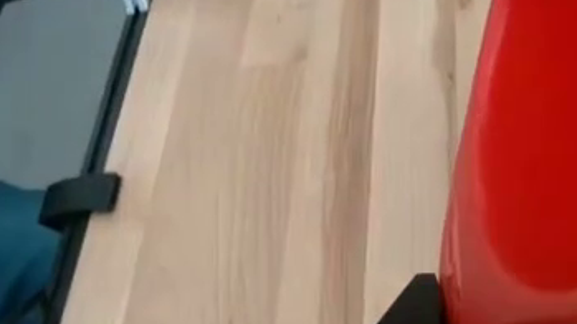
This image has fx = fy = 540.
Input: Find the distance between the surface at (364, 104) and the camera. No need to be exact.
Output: The depth is 30 cm.
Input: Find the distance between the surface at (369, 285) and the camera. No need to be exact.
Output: The depth is 25 cm.
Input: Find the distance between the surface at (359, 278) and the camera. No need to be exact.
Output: The depth is 26 cm.
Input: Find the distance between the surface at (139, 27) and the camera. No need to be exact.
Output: The depth is 43 cm.
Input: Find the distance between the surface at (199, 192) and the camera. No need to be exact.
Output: The depth is 33 cm.
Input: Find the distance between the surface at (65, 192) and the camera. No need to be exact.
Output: The depth is 37 cm.
